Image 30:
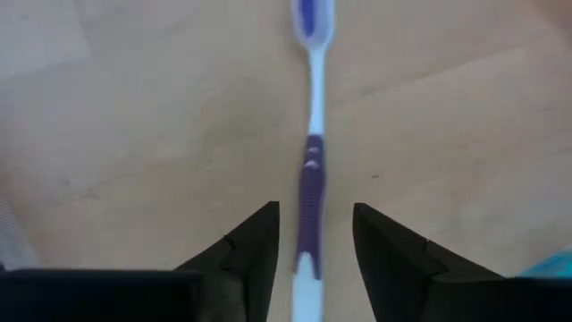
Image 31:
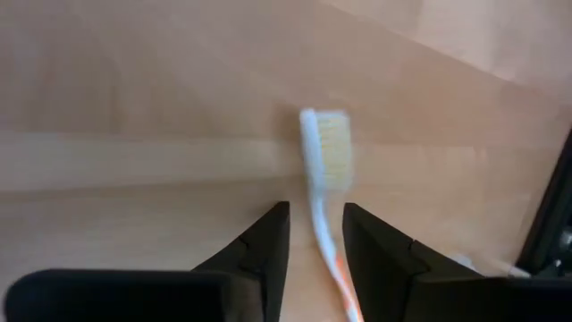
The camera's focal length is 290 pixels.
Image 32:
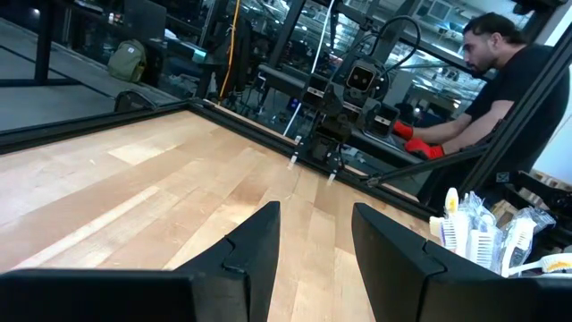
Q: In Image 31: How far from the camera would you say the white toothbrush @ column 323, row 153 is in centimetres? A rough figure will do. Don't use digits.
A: Twelve centimetres
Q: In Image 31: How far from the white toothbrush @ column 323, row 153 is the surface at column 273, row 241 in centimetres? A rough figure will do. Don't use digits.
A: Five centimetres
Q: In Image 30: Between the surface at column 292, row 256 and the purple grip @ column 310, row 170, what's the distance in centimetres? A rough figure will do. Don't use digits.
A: Four centimetres
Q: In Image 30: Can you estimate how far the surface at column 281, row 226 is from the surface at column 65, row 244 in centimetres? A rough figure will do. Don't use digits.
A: Nine centimetres
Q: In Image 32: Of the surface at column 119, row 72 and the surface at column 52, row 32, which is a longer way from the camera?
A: The surface at column 119, row 72
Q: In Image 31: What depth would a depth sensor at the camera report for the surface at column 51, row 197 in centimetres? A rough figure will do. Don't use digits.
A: Seven centimetres
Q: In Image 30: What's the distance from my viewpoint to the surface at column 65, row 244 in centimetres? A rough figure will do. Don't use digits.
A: Twelve centimetres
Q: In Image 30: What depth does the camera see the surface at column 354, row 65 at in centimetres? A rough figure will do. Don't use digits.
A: Thirteen centimetres
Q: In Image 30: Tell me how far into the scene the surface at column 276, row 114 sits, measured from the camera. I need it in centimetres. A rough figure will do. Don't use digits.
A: Twelve centimetres
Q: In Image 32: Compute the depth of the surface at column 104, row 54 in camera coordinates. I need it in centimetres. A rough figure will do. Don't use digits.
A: Three hundred sixty-six centimetres
